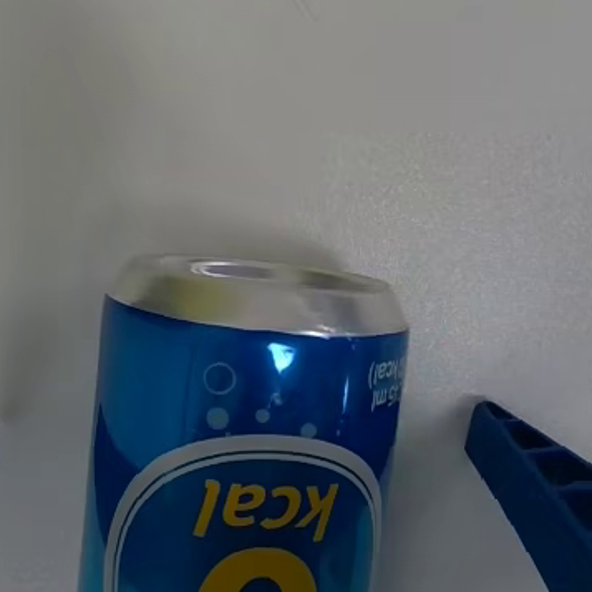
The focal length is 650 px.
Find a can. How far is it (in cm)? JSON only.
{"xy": [241, 531], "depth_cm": 9.0}
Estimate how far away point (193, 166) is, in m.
0.138
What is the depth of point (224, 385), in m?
0.089
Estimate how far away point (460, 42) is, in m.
0.132
